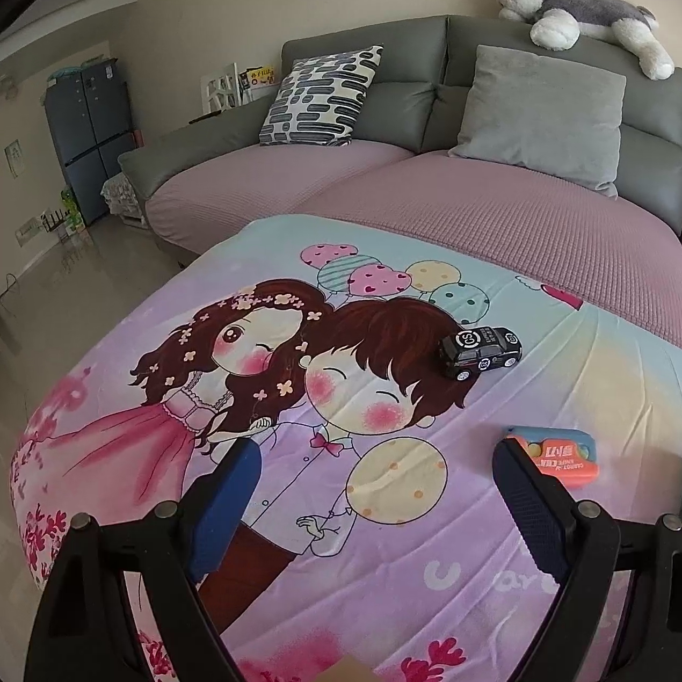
width of the black toy car in scene	0.034 metres
camera depth of the black toy car	0.239 metres
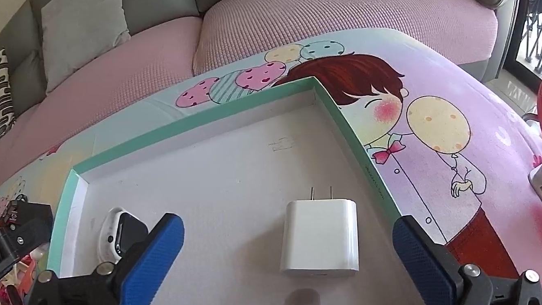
width of the white charger in scene	0.041 metres
camera depth of the teal-rimmed tray	0.230 metres
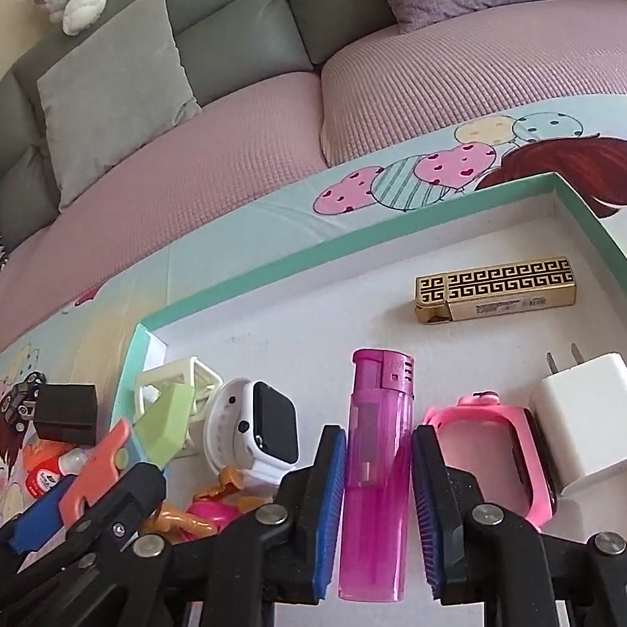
camera depth of the gold lighter at (495,291)	0.190 metres
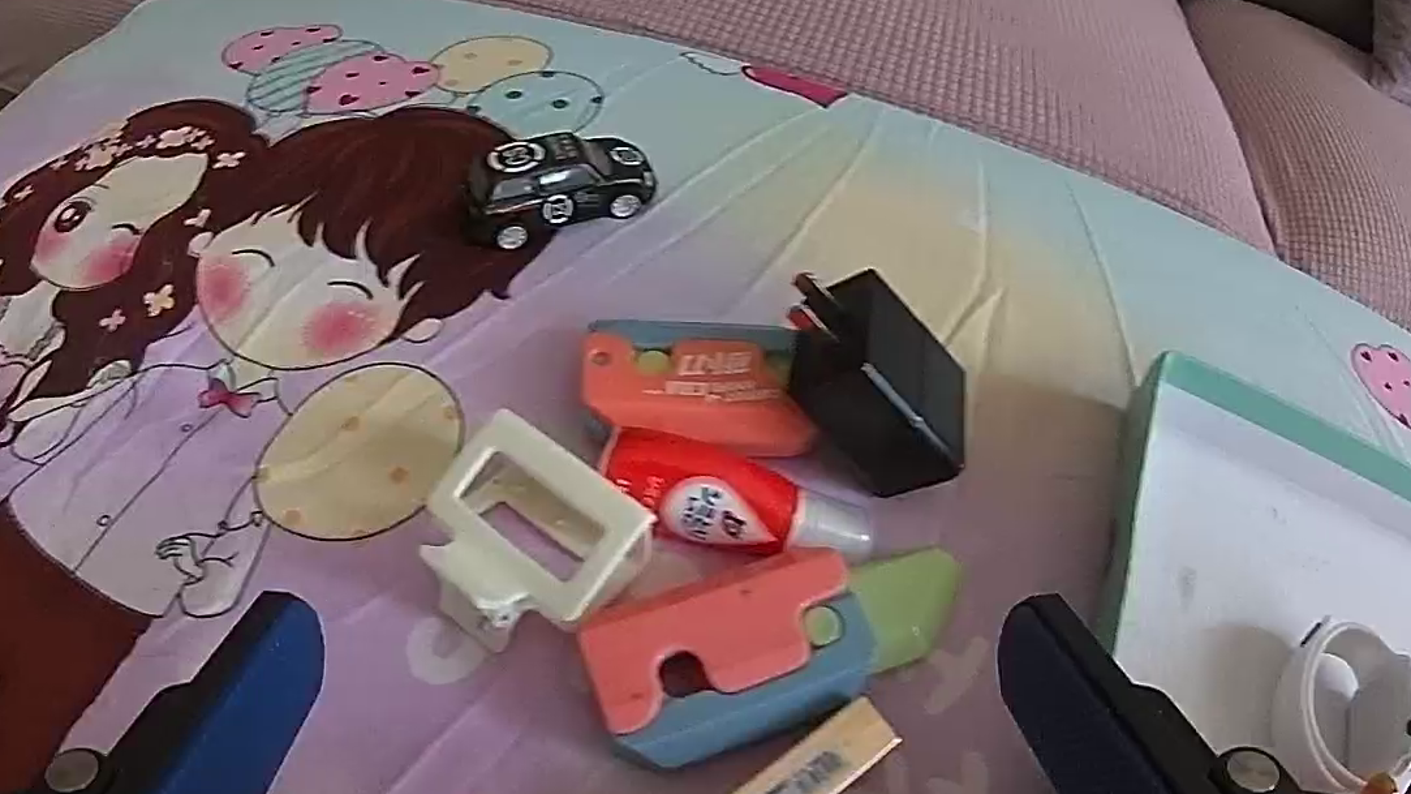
camera depth of the orange case	0.227 metres
